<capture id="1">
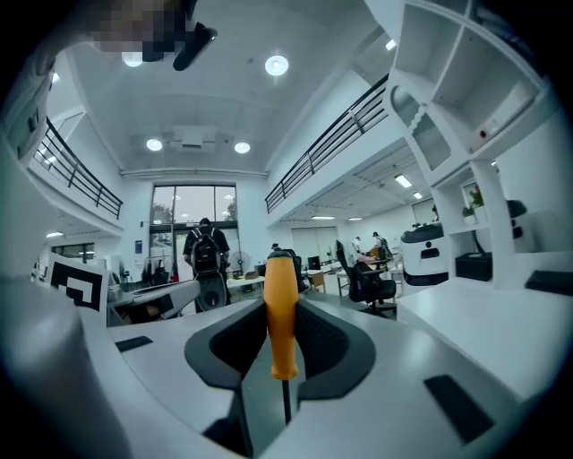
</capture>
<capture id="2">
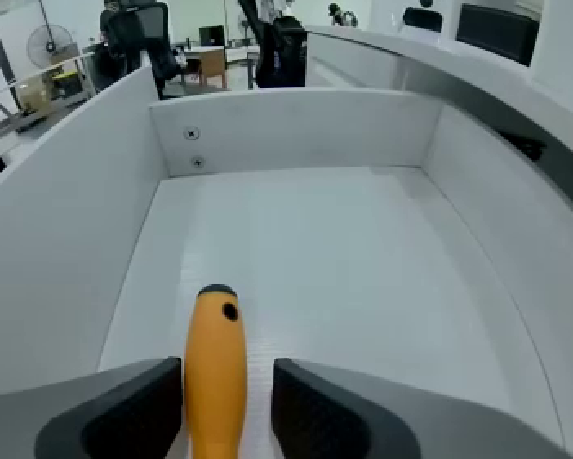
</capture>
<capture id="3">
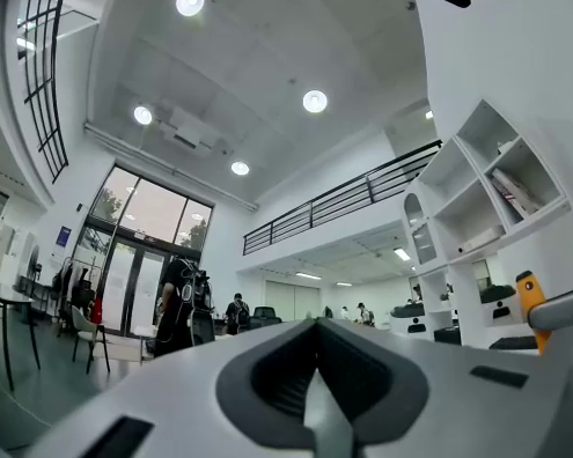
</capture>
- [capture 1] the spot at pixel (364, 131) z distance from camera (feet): 6.6
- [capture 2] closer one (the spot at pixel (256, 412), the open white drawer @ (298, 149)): spot at pixel (256, 412)
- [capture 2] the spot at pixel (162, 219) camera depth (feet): 0.6
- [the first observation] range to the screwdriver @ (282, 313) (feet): 0.3
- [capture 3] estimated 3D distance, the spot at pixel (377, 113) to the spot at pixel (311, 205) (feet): 9.4
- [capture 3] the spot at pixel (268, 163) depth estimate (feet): 18.7
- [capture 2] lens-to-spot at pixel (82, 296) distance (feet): 0.3
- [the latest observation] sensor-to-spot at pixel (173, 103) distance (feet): 12.3
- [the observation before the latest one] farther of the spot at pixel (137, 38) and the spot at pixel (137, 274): spot at pixel (137, 38)
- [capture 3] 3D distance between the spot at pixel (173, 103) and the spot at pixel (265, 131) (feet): 8.8
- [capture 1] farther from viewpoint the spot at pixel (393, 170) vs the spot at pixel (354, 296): spot at pixel (393, 170)
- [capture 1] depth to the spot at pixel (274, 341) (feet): 0.3
